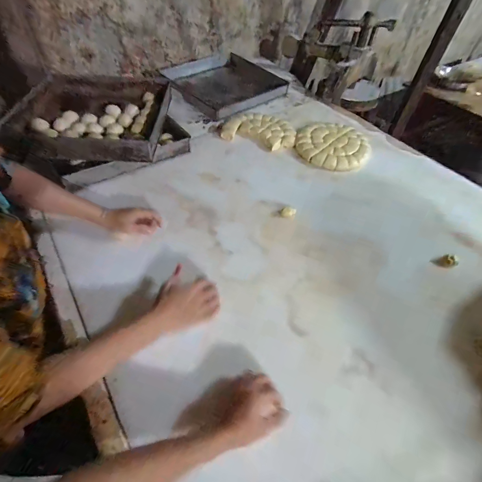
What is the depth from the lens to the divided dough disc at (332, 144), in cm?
98.5
